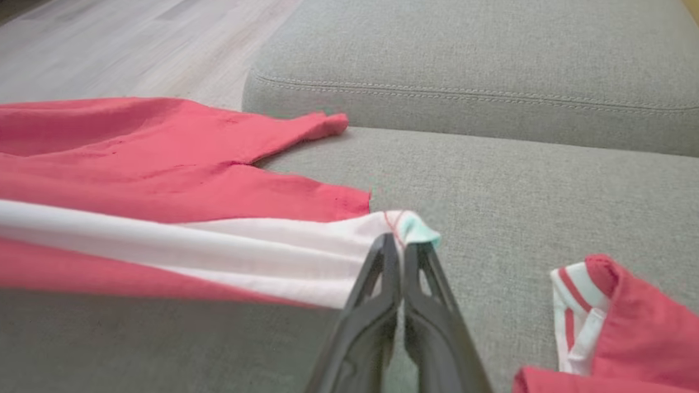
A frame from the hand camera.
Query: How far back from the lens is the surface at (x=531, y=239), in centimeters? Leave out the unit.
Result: 21.0
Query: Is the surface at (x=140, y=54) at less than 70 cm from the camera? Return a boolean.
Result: False
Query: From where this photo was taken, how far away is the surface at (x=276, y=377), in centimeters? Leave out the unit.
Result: 17.3
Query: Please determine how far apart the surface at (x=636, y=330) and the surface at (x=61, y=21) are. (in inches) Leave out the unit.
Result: 87.9
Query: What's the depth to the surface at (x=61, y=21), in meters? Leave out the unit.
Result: 1.794
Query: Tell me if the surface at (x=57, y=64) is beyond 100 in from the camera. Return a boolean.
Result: False
